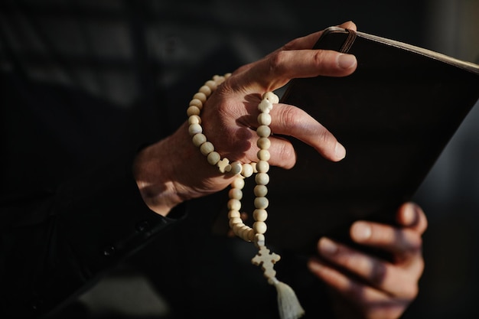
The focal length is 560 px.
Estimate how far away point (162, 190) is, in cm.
54.9
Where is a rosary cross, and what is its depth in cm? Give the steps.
Pixel: (266, 261)
Edge pixels: (260, 246), (273, 277)
Size in the image = √((273 - 260)² + (277 - 246)²) = 34 px
True size ≈ 2.6 cm
Distance = focal length × true size / size in the image = 560 × 2.6 / 34 = 42.8 cm
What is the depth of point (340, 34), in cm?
40.4
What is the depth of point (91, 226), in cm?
56.9
